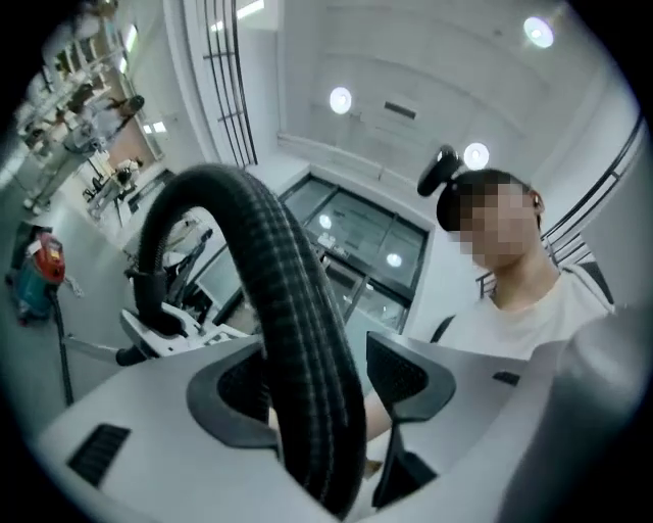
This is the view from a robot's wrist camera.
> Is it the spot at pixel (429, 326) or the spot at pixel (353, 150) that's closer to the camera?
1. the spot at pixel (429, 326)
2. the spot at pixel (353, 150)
1
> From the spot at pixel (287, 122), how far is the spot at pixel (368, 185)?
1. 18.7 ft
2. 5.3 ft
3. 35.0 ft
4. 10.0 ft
4
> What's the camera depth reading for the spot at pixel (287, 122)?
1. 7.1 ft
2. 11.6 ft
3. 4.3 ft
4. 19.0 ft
2
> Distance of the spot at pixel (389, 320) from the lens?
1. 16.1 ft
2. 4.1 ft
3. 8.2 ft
3
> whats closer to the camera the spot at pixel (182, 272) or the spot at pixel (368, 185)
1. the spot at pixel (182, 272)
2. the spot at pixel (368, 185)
1
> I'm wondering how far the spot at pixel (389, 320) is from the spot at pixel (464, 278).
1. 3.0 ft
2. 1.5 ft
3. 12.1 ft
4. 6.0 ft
4
